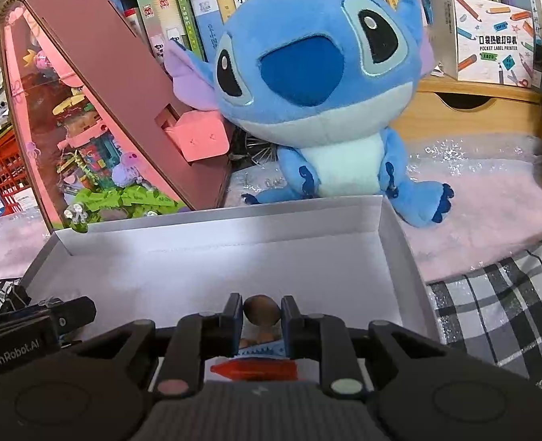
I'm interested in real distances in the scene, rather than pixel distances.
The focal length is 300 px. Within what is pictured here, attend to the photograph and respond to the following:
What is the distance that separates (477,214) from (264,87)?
194 millimetres

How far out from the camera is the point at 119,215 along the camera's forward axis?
0.761 ft

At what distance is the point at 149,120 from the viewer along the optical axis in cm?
20.2

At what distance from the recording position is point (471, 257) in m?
0.18

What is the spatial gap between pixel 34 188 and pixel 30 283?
8.7 cm

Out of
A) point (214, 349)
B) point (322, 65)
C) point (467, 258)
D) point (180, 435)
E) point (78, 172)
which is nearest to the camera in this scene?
point (180, 435)

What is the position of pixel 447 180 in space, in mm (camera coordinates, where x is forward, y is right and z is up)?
(242, 165, 38)

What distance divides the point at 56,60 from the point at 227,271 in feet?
0.63

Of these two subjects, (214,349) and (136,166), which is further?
(136,166)

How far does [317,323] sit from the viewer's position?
0.301ft

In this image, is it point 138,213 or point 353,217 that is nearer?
point 353,217

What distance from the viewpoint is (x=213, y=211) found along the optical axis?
0.695ft

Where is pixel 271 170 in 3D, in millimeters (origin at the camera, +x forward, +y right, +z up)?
(291, 0, 50)

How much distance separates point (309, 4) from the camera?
0.440 feet

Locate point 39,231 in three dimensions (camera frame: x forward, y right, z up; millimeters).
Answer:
(296, -294, -11)

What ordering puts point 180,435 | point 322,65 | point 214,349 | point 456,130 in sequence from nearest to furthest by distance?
point 180,435 → point 214,349 → point 322,65 → point 456,130

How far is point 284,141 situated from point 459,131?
0.20 m

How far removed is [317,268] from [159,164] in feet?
0.43

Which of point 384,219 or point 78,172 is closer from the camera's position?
point 384,219

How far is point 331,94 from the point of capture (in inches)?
6.09

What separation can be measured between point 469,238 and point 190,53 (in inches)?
10.47

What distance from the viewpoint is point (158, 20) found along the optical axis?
0.25 m

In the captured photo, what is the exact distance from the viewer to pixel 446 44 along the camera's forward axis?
22.9 centimetres
